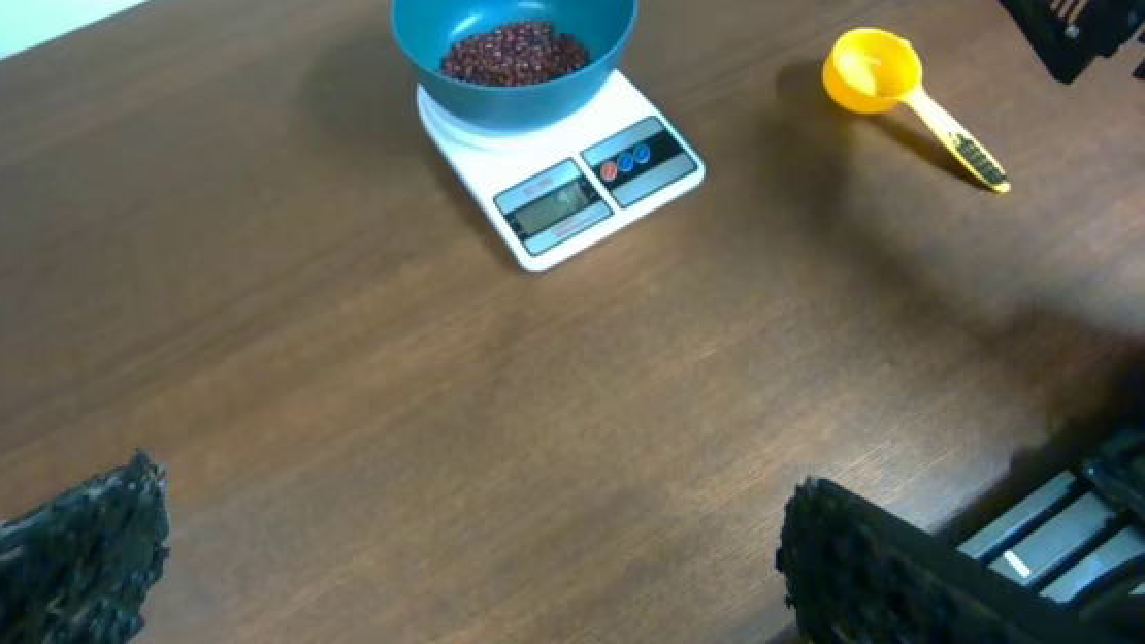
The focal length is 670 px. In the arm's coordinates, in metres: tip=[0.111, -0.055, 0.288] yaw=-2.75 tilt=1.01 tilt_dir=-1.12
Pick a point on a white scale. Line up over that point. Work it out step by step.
White scale: at (564, 180)
Going straight down, the gripper lands at: (537, 637)
Error right in the picture ~ 0.029 m
Error up in the picture ~ 0.285 m
Picture right, in the arm's axes = (cos(yaw), sin(yaw)) = (cos(-2.75), sin(-2.75)) = (-0.924, -0.382)
Picture up, in the arm's axes = (-sin(yaw), cos(yaw)) = (0.382, -0.924)
Move = error right * picture right + error up * picture up = 0.029 * (-0.924, -0.382) + 0.285 * (0.382, -0.924) = (0.082, -0.274) m
Goal = tip + move = (0.111, -0.055) + (0.082, -0.274) = (0.193, -0.329) m
Length of the move = sqrt(0.082**2 + (-0.274)**2) = 0.286 m
Lined up to begin with (within 0.02 m)? 0.286 >= 0.02, so no
